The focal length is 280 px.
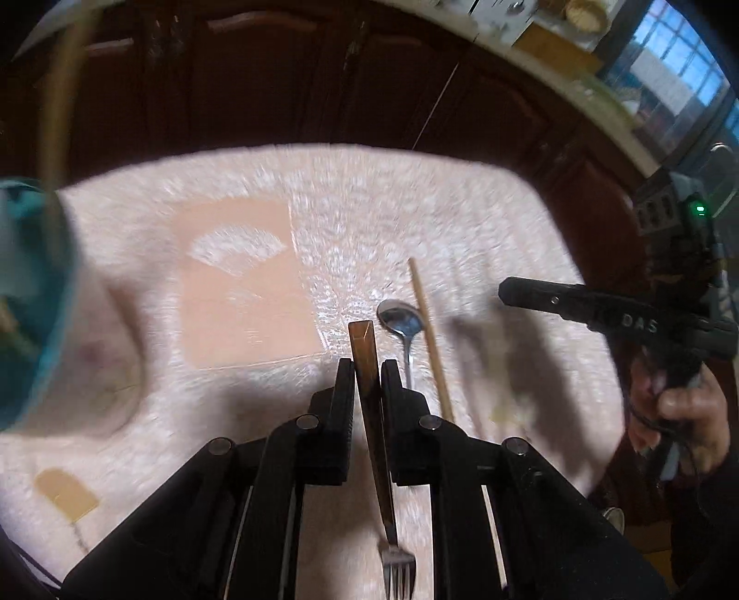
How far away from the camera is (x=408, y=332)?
231 millimetres

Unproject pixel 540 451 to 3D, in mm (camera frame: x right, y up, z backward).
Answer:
(169, -144, -210)

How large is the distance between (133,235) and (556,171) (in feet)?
2.675

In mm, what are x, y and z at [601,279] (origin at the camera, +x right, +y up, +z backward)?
(592, 56, -534)

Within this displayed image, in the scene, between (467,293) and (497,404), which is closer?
(497,404)

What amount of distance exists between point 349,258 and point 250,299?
0.299ft

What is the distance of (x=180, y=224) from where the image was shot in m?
0.182

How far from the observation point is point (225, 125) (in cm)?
50.6

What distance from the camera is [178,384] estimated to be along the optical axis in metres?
0.155

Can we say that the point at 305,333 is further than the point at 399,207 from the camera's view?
No

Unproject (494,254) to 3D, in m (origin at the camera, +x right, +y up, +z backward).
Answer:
(0.154, 0.058, -0.314)

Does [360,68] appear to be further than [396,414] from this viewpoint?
Yes

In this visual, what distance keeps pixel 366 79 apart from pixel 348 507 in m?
0.836

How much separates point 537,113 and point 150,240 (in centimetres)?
83.0

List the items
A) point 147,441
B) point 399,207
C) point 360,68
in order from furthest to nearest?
point 360,68
point 399,207
point 147,441

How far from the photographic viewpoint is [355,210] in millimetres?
249

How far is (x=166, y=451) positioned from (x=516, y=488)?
18.9cm

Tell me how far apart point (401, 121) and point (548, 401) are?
870mm

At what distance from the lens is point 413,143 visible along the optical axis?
0.892 m

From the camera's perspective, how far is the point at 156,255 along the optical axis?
17.4cm

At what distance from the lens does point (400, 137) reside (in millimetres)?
840

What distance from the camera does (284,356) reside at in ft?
0.622

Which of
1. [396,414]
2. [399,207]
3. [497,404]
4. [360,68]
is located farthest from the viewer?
[360,68]
